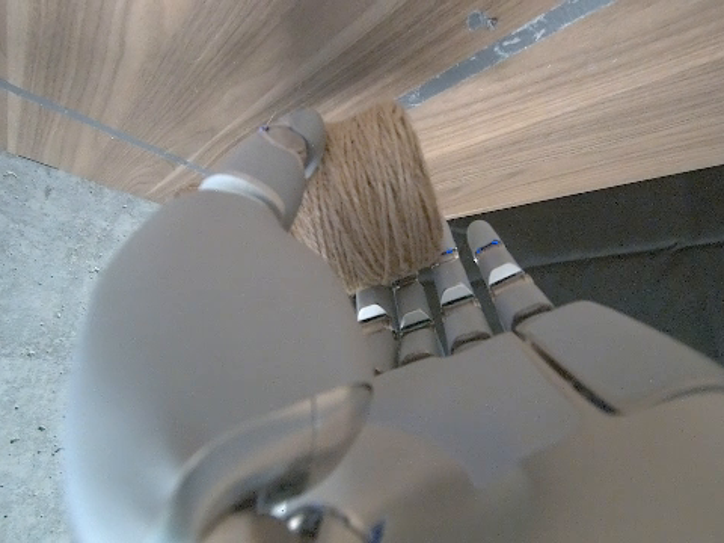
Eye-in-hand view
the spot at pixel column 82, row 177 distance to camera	23 inches
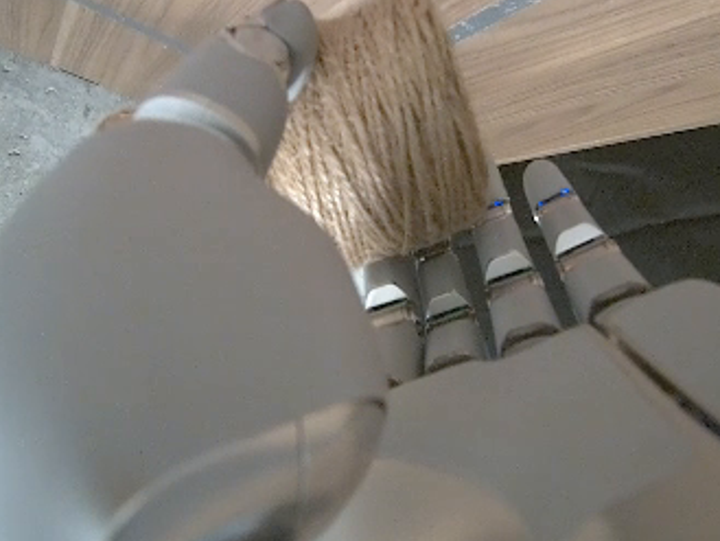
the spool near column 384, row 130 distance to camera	5 inches
